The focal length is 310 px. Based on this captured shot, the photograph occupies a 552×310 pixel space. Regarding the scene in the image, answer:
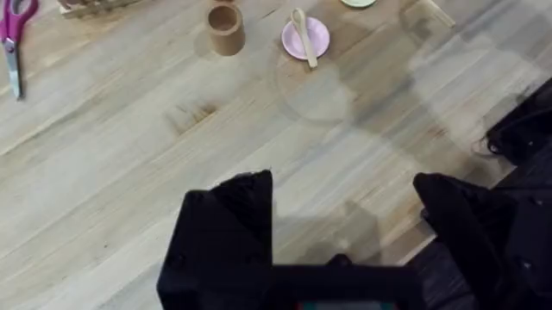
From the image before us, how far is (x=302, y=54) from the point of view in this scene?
518 millimetres

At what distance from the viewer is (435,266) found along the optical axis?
123.7 cm

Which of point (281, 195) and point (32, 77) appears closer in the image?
point (281, 195)

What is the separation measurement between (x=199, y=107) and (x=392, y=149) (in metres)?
0.313

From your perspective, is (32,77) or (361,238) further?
(32,77)

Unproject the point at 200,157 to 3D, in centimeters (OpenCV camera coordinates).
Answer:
(-11.3, -0.1, 48.5)

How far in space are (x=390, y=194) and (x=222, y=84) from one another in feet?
1.033

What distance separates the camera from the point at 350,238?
46.2 cm

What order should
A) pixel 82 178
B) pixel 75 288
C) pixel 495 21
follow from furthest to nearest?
pixel 495 21 → pixel 82 178 → pixel 75 288

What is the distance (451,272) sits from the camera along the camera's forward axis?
1.231 meters

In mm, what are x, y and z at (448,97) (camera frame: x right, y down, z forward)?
(285, -99, 513)

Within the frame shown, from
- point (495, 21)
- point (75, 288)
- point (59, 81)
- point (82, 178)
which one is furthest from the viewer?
point (495, 21)

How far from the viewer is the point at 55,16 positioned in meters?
0.534

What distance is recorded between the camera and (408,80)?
1.703 ft

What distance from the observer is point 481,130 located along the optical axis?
50.2 cm

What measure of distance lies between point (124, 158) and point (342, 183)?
1.106 feet

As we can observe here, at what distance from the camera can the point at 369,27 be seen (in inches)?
21.25

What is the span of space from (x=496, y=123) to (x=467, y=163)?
3.38 inches

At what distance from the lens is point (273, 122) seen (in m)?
0.499

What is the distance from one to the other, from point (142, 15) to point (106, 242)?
37.7cm

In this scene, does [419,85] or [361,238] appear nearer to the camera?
[361,238]

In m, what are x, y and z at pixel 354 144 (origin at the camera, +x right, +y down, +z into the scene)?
(0.128, -0.022, 0.493)

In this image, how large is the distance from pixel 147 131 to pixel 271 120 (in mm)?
196
